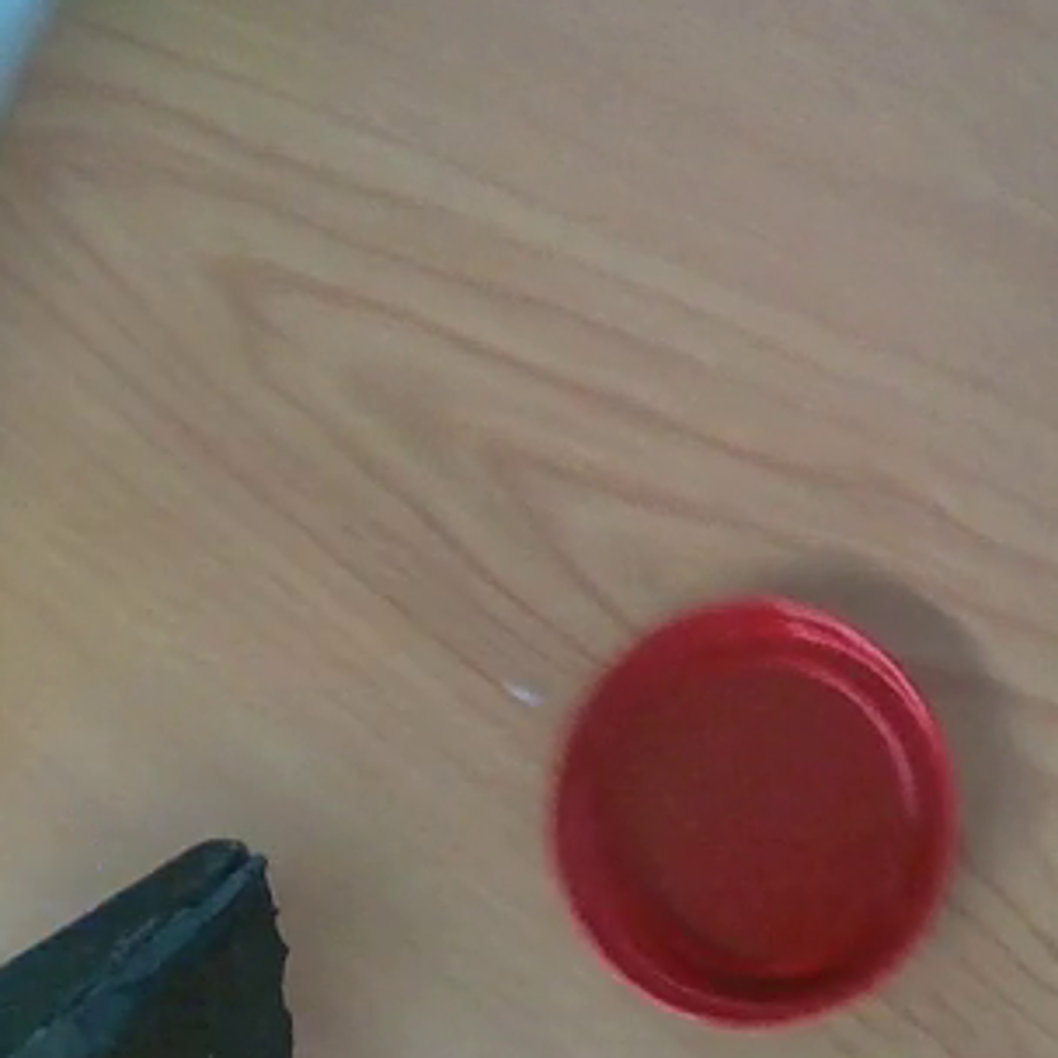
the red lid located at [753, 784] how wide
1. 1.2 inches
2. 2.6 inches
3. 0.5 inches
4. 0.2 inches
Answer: 2.
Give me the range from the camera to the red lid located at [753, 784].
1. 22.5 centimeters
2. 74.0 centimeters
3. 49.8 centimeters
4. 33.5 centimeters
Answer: 1.
